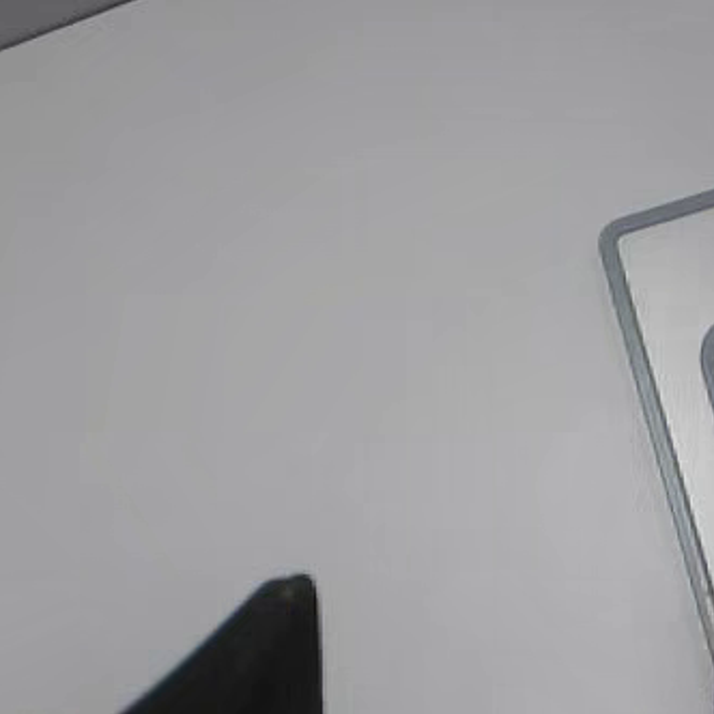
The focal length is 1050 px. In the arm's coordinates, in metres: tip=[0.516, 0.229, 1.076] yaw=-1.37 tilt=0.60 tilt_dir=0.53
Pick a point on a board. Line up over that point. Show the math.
Board: at (665, 433)
Going straight down, the gripper lands at: (675, 619)
Gap right in the image ≈ -0.002 m
Gap up in the image ≈ 0.074 m
Image right, in the arm's axes = (cos(yaw), sin(yaw)) = (cos(-1.37), sin(-1.37)) = (0.199, -0.980)
Image up, in the arm's axes = (-sin(yaw), cos(yaw)) = (0.980, 0.199)
Move = gap right * image right + gap up * image up = -0.002 * (0.199, -0.980) + 0.074 * (0.980, 0.199) = (0.072, 0.017) m
Goal = tip + move = (0.516, 0.229) + (0.072, 0.017) = (0.588, 0.246) m
Length of the move = sqrt(0.072^2 + 0.017^2) = 0.074 m
Already lined up (within 0.02 m)? 0.074 >= 0.02, so no
